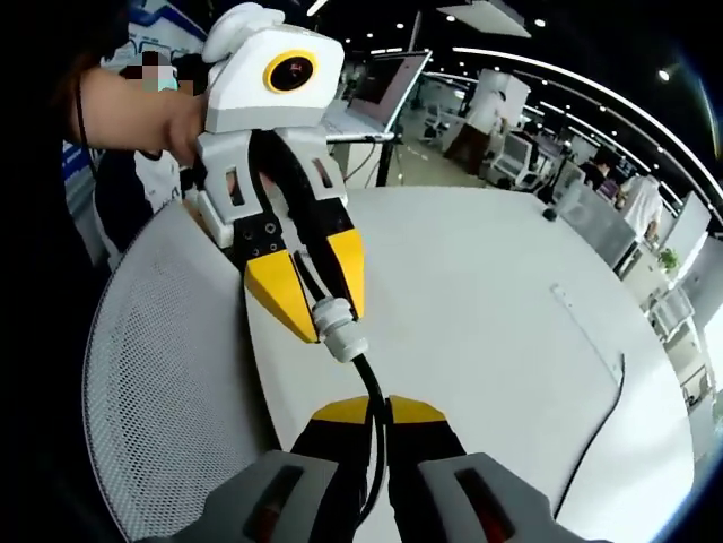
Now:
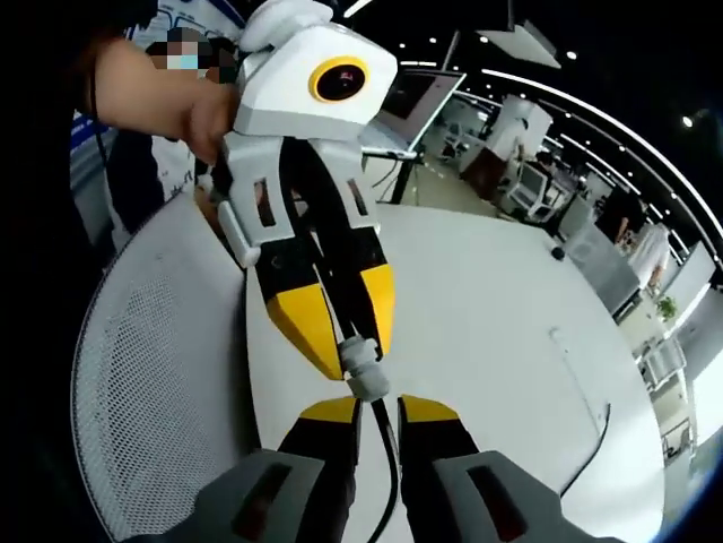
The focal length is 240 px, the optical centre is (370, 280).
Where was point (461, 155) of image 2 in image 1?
[442, 135]
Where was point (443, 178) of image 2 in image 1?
[427, 159]
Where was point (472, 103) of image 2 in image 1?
[448, 82]
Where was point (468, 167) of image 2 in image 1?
[451, 146]
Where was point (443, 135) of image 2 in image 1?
[422, 117]
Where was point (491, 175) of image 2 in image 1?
[475, 150]
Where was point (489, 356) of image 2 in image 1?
[491, 320]
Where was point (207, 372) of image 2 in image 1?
[215, 368]
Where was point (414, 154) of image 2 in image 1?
[391, 135]
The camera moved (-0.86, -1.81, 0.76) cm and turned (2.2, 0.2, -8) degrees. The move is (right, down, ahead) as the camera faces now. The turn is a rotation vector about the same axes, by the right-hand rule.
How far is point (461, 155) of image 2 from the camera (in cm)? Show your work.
Same point in image 1: (442, 135)
Lens distortion: too large to triangulate
Depth by eye ≈ 350.6 cm
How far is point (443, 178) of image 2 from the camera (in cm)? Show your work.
Same point in image 1: (427, 159)
Lens distortion: too large to triangulate
Depth by eye ≈ 316.8 cm
